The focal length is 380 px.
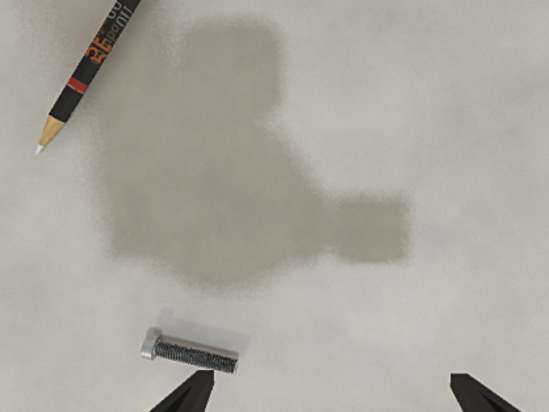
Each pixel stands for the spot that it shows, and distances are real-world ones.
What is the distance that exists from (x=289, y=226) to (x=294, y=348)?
0.063 m

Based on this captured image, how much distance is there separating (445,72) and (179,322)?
187mm

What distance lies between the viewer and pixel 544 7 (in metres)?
0.175

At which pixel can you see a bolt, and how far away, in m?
[185, 354], 0.195 m

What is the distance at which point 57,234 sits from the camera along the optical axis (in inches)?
8.30

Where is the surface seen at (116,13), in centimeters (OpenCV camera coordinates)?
(-7.9, -9.6, 19.2)

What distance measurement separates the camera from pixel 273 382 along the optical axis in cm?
20.0

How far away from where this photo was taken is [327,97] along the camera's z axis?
0.623 feet

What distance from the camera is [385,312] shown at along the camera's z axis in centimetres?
19.1

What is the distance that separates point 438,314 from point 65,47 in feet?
0.783

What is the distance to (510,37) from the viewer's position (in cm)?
17.8

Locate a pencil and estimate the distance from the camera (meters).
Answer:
(101, 45), 0.194 meters

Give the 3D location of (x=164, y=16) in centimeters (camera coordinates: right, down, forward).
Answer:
(-5.7, -9.9, 19.8)

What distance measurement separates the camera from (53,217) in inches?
8.29

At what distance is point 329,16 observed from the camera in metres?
0.188

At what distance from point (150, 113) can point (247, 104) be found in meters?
0.052
